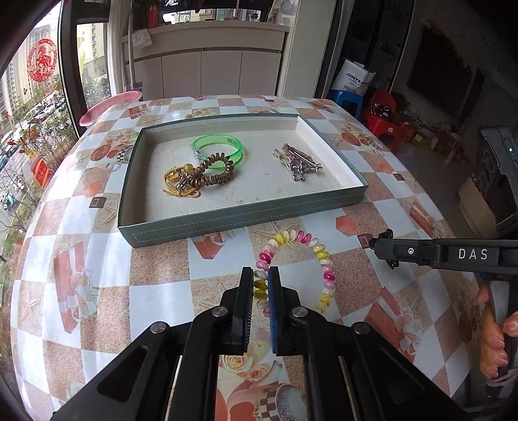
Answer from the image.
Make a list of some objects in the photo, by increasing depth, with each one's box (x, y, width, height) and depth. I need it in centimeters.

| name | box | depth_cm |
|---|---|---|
| shallow rectangular box | [118, 114, 250, 133] | 24.3 |
| silver hair clip | [273, 143, 50, 39] | 26.8 |
| green plastic bracelet | [191, 134, 52, 35] | 28.2 |
| white bag | [331, 60, 44, 37] | 117.6 |
| blue plastic stool | [329, 90, 34, 30] | 133.7 |
| red plastic chair | [360, 90, 43, 63] | 144.7 |

